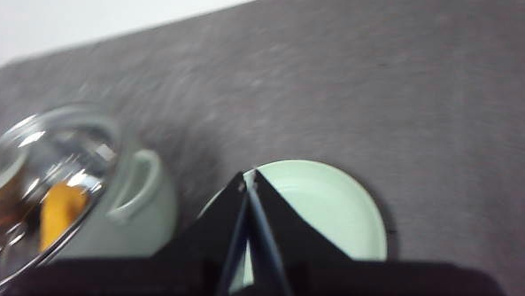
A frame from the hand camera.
If the photo were rotated 360 degrees, which side would the corn end up on, right or left?
left
If you had to point to where the corn is, would you point right or left of centre?
left
